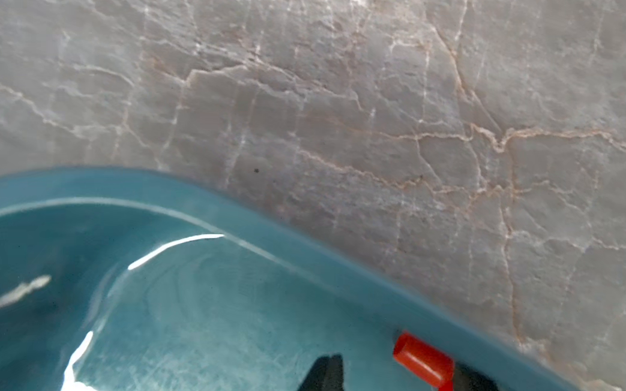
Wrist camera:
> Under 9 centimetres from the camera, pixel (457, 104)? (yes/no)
no
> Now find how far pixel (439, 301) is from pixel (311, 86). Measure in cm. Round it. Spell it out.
eight centimetres
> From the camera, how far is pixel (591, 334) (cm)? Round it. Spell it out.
thirteen centimetres
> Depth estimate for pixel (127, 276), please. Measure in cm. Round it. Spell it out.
fourteen centimetres
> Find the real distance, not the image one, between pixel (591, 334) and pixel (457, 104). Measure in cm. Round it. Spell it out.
nine centimetres
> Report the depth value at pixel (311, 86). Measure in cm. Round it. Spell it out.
thirteen centimetres
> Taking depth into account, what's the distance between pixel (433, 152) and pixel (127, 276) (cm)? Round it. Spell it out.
ten centimetres
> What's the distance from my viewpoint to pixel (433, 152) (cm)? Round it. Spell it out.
thirteen centimetres
